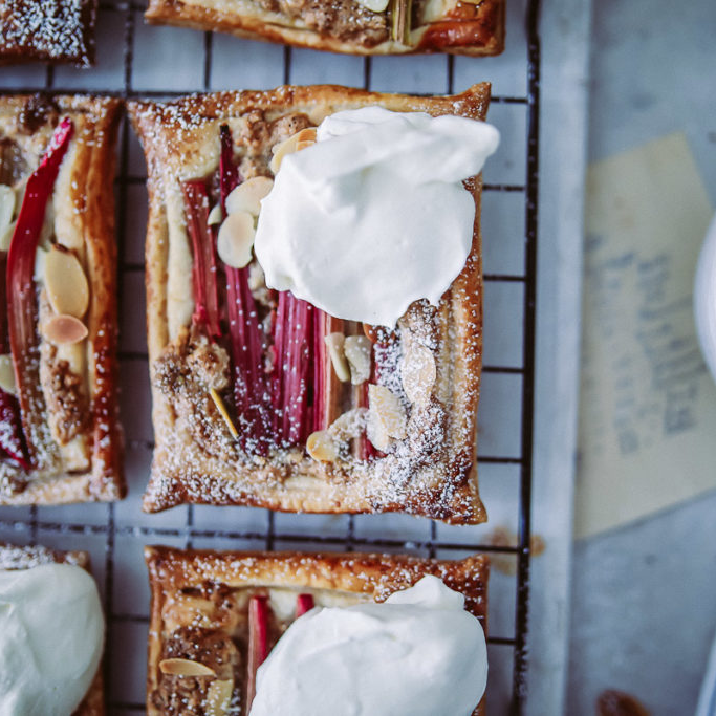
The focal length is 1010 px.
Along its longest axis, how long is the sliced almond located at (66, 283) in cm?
2.1 cm
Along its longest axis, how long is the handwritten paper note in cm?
11.3 cm
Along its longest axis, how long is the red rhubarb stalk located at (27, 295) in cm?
9.8 cm
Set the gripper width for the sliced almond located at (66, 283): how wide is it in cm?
1.2 cm
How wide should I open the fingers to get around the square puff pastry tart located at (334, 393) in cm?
10.1 cm
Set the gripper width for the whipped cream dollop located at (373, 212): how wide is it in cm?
6.7 cm
